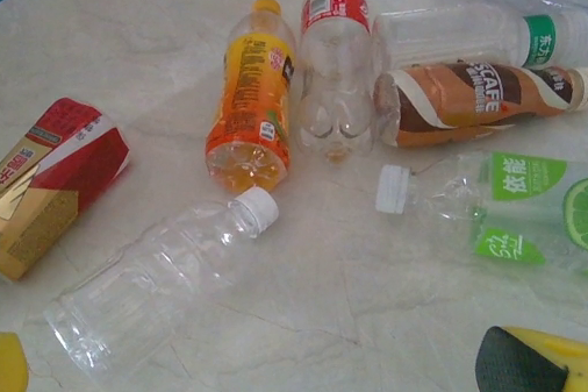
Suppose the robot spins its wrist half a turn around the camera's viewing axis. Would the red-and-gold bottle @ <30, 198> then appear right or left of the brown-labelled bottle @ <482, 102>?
right
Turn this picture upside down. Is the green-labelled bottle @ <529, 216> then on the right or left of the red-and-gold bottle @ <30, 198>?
left
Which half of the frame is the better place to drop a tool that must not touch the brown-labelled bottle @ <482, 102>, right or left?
left
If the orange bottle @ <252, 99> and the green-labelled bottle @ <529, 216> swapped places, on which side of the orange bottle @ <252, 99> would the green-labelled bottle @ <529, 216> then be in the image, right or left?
left
